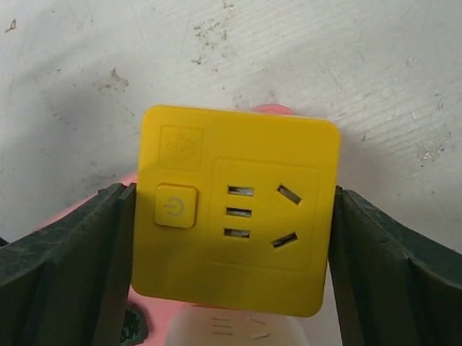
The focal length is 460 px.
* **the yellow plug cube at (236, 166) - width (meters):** 0.057
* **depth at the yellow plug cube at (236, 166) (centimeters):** 13.0
